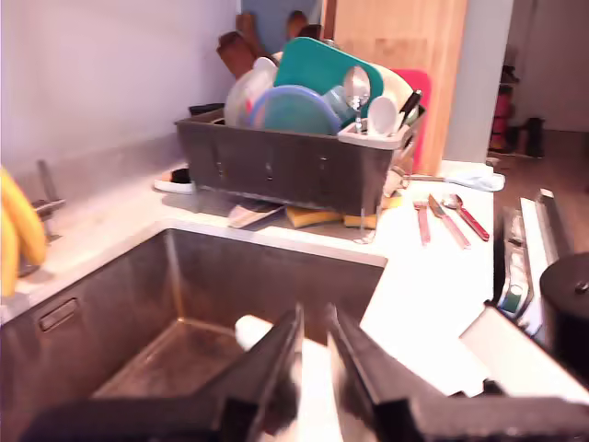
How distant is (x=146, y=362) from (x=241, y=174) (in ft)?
1.158

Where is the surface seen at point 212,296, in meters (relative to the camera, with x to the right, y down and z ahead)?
(-0.167, 0.121, 0.749)

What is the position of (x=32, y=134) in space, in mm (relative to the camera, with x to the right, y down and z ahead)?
(-392, -136, 602)

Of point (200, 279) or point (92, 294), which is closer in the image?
point (92, 294)

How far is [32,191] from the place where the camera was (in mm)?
614

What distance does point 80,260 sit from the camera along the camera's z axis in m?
0.582

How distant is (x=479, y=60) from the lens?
3.065 feet

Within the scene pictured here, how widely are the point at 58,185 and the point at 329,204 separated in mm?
422

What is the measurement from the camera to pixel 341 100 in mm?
603

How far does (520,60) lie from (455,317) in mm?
4627

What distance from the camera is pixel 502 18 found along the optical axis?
89.7 cm

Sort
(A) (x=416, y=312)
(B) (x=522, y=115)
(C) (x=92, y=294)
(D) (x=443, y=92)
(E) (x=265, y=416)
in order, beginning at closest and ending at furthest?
(E) (x=265, y=416) → (A) (x=416, y=312) → (C) (x=92, y=294) → (D) (x=443, y=92) → (B) (x=522, y=115)

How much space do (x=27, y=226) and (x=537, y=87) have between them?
486.5 cm

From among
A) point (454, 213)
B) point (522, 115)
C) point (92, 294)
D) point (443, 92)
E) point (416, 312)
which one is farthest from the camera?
point (522, 115)

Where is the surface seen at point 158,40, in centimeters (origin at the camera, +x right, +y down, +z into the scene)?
(-28.3, -36.7, 81.1)

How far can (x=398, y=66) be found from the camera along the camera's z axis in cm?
93.1

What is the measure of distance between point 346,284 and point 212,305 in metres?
0.269

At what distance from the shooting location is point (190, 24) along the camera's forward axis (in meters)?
0.891

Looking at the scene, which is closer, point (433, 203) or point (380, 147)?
point (380, 147)

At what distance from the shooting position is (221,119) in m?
0.750

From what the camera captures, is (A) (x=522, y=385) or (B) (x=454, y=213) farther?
(B) (x=454, y=213)

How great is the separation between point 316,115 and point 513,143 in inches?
170.14

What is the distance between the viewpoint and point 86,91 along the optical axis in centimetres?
67.8
